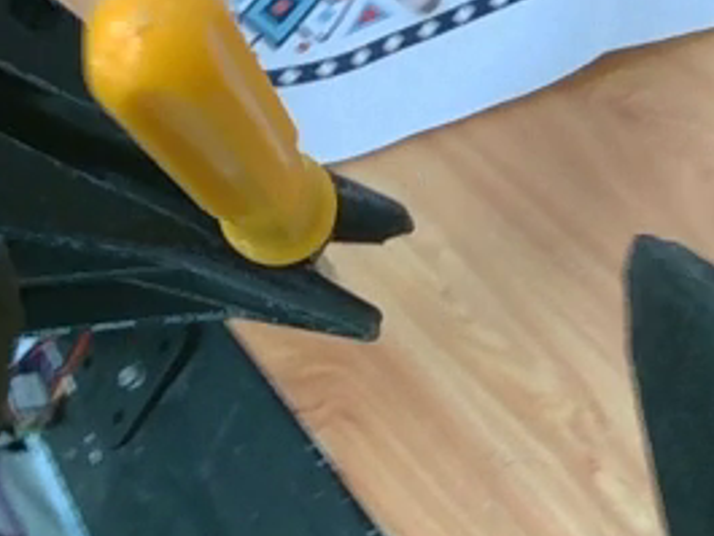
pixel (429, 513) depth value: 41.7 cm
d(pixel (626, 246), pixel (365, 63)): 15.4 cm
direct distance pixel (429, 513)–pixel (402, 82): 16.9 cm
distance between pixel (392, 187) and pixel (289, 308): 26.2 cm
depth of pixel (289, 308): 20.7 cm
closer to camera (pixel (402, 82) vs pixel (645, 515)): pixel (645, 515)
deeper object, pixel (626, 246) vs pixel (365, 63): pixel (365, 63)
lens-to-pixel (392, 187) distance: 46.4 cm
